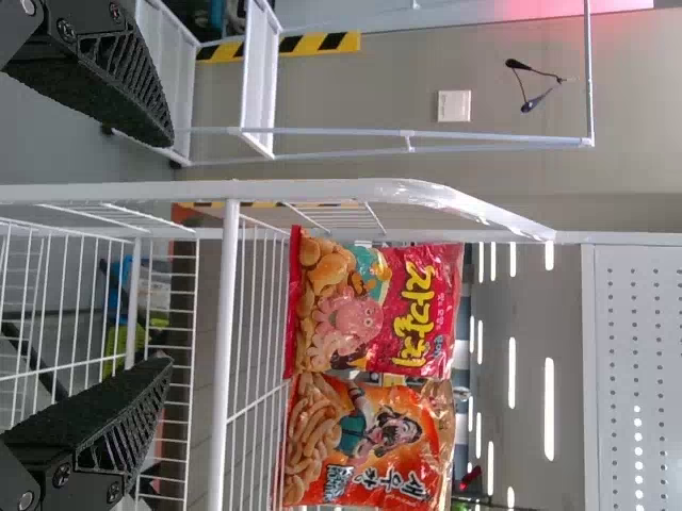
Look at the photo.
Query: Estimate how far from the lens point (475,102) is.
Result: 1.577 m
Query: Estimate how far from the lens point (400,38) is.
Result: 1.678 m
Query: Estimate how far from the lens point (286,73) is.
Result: 1.768 m
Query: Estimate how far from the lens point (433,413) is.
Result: 0.494 m
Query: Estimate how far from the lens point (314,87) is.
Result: 1.730 m
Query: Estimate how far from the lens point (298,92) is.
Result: 1.744 m
